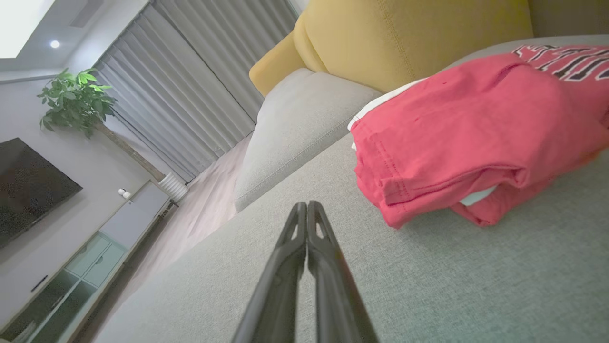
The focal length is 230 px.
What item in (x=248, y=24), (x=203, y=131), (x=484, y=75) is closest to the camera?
(x=484, y=75)

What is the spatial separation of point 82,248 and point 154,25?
116.54 inches

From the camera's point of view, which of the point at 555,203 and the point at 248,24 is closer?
the point at 555,203

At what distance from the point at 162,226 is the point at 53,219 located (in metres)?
0.985

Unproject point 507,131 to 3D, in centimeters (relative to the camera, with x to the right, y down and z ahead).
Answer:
(13.0, -3.8, 14.5)

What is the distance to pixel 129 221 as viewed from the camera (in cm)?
237.1

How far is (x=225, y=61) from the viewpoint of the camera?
334.5 centimetres

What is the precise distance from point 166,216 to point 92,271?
4.267ft

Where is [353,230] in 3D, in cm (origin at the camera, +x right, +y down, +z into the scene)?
(4.9, 4.0, 23.5)

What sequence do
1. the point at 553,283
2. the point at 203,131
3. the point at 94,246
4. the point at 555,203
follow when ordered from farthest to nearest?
the point at 203,131 → the point at 94,246 → the point at 555,203 → the point at 553,283

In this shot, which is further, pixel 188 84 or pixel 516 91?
pixel 188 84

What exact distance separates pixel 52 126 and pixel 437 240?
3891 mm

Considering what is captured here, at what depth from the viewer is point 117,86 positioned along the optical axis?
3.343 metres

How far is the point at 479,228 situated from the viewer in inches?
6.57

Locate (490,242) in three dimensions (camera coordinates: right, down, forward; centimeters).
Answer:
(12.7, 3.5, 15.7)

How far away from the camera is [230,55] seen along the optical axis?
331.7 cm

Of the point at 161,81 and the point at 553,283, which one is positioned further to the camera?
the point at 161,81

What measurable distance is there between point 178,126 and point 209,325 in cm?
410.7

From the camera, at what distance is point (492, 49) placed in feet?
1.221

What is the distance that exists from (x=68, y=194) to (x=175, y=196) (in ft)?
3.911

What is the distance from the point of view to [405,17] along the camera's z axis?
459 millimetres

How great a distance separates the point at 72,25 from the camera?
2.623m

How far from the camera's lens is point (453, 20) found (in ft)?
1.493
